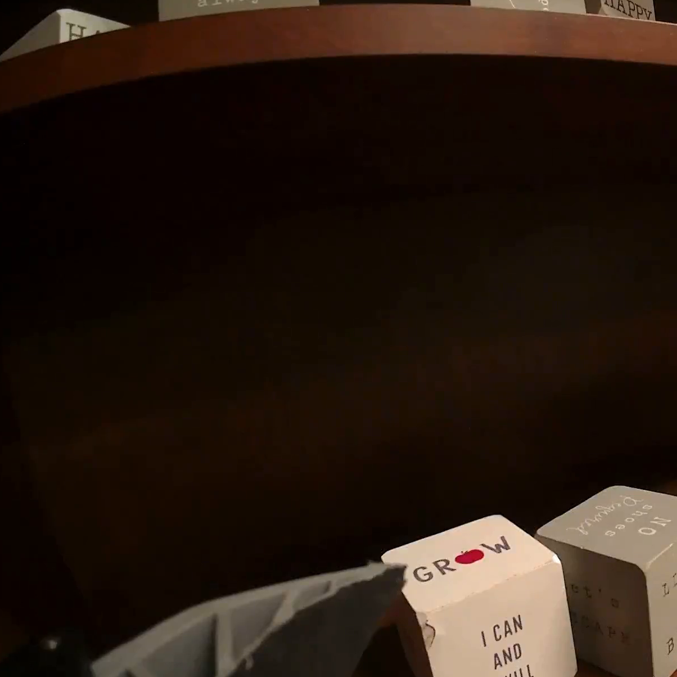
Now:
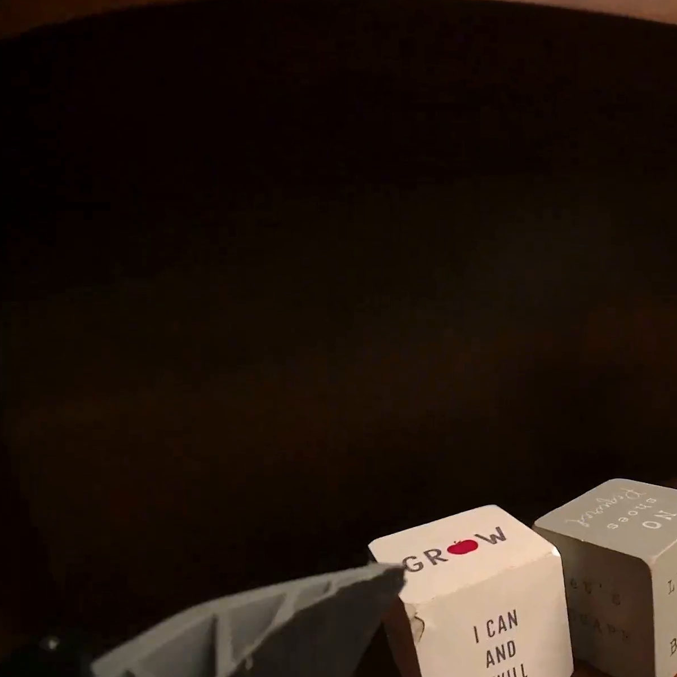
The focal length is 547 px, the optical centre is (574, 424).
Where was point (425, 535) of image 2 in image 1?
[433, 546]
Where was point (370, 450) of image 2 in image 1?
[380, 462]
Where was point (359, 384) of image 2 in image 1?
[368, 399]
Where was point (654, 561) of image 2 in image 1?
[648, 566]
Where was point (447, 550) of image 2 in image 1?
[455, 560]
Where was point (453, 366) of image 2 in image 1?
[457, 379]
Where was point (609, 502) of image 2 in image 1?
[607, 510]
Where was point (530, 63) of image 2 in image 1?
[516, 102]
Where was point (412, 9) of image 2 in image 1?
[400, 66]
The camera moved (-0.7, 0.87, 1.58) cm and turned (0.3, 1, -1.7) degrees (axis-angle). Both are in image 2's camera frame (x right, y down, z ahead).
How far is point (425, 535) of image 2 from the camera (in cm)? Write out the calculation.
Match in image 1: (433, 546)
Lens distortion: small
With the camera's turn undone = (433, 546) rotated by (-0.3, -1, 1.7) degrees = (419, 545)
Parallax in y = 545 - 535 = 10 px
Pixels from centre = 545 - 424 = 121 px
Depth = (focal length * move down - pixels from centre * move ahead) / parallax = (547 * 0.87 - 121 * 1.58) / 10 = (475.89 - 191.18) / 10 = 284.71 / 10 = 28.5 cm
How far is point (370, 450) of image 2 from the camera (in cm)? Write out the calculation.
Match in image 1: (380, 462)
Lens distortion: small
With the camera's turn undone = (380, 462) rotated by (-0.3, -1, 1.7) degrees = (368, 459)
Parallax in y = 459 - 450 = 9 px, too small to triangulate
Depth by eye ~ 43.5 cm
